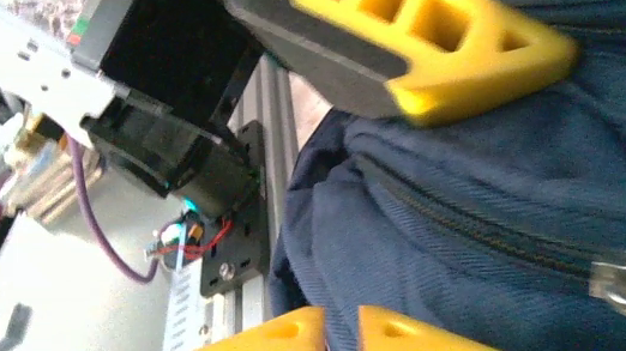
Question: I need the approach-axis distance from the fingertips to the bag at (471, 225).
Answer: 0.7 centimetres.

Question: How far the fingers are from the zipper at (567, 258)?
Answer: 4.4 centimetres.

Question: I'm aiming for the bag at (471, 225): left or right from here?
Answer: Right.

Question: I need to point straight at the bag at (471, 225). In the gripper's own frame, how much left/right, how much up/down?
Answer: Right: 2.5 centimetres, up: 2.0 centimetres.

